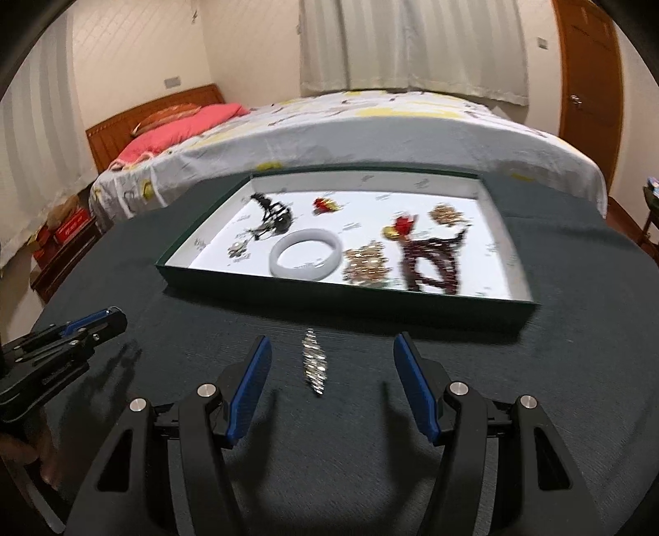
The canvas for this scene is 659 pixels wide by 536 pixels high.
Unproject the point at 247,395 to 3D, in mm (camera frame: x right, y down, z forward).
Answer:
(-31, 42, 80)

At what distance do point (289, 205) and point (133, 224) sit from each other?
1.284ft

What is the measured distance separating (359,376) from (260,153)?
0.57m

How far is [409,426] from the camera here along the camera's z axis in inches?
4.69

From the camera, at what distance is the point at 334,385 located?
146 millimetres

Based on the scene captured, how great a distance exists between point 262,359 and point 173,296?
0.601ft

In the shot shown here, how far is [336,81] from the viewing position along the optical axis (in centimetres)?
143.8

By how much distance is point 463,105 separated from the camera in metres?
0.85

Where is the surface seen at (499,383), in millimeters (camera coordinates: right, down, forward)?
(105, 67, 124)

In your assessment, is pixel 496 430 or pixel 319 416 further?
pixel 319 416

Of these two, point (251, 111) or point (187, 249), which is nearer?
point (187, 249)

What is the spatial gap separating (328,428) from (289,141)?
566 millimetres

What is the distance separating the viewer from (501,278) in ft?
0.60

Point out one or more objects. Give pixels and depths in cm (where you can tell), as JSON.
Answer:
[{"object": "green tray", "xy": [342, 294], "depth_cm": 15.9}, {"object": "dark bead bracelet", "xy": [433, 261]}, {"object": "crystal hair clip", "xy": [314, 367], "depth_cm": 15.1}, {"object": "white bangle", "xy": [307, 253]}]

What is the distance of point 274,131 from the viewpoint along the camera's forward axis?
51.8 centimetres

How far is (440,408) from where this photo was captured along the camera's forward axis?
6.8 cm

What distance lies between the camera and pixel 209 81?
61.67 inches

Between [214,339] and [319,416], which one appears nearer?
[319,416]
